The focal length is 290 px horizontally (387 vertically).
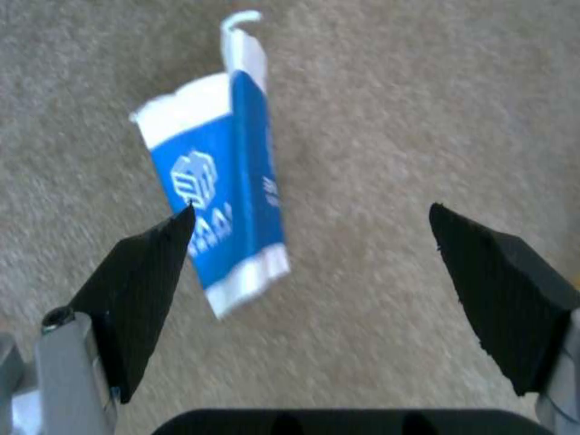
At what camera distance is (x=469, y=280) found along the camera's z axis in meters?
0.10

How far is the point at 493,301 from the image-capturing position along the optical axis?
0.09 meters

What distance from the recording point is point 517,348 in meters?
0.08

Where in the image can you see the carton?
(220, 193)
